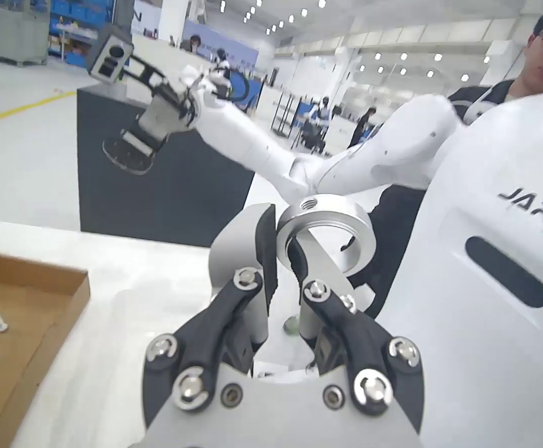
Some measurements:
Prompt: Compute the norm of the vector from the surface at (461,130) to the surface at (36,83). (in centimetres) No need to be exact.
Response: Approximately 535 cm

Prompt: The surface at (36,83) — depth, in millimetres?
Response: Approximately 3488 mm

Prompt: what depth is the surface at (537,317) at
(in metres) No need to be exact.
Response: Approximately 0.15 m

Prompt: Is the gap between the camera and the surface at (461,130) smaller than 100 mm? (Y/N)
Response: N

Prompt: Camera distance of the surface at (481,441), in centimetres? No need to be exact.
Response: Approximately 19 cm

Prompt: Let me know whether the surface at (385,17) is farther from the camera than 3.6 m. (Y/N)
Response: Y

